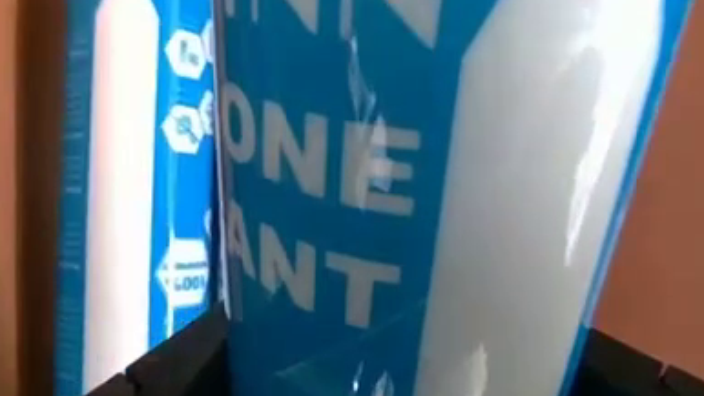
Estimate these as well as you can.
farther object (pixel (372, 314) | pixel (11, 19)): pixel (11, 19)
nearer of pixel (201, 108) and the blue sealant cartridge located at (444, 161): blue sealant cartridge located at (444, 161)
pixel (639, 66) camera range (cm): 6
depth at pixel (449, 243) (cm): 6
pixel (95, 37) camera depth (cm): 17
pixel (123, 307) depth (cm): 17
